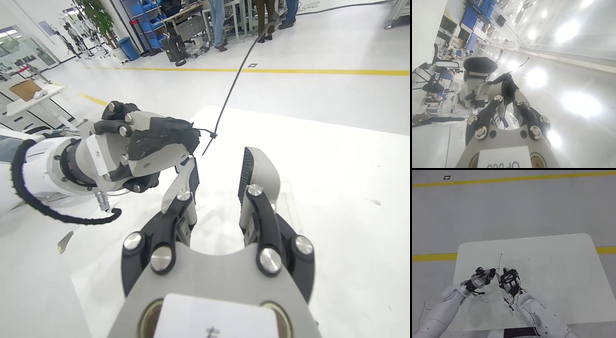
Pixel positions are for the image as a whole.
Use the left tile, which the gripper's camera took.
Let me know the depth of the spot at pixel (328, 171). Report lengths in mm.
about 295 millimeters
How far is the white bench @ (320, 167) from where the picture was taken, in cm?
about 30.6 centimeters
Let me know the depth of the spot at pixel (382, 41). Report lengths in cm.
about 174.6 centimeters
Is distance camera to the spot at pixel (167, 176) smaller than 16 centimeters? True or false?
false
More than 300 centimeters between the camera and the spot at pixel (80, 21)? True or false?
true
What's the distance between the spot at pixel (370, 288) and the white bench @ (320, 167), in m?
about 0.196 meters
